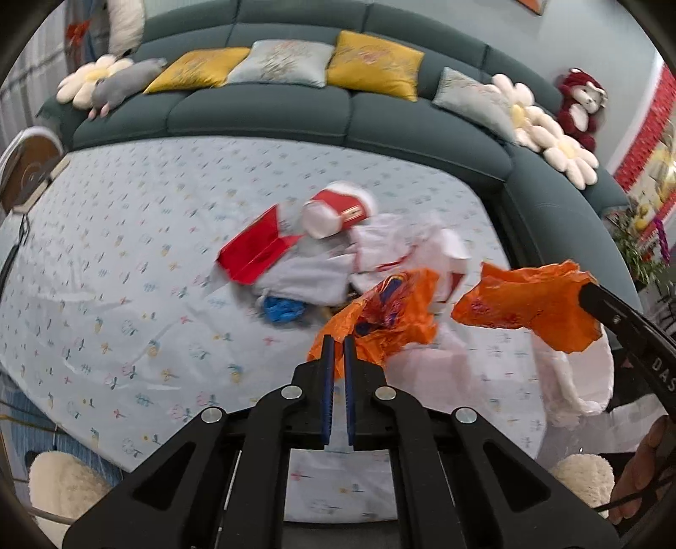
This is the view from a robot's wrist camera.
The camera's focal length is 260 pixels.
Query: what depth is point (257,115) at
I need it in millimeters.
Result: 742 mm
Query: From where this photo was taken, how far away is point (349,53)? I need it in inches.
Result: 33.9 in
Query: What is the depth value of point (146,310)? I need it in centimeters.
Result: 23.5 cm
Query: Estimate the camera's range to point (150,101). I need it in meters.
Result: 0.695 m
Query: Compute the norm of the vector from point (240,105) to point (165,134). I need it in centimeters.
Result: 33.1 cm
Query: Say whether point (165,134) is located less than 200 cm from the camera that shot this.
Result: yes
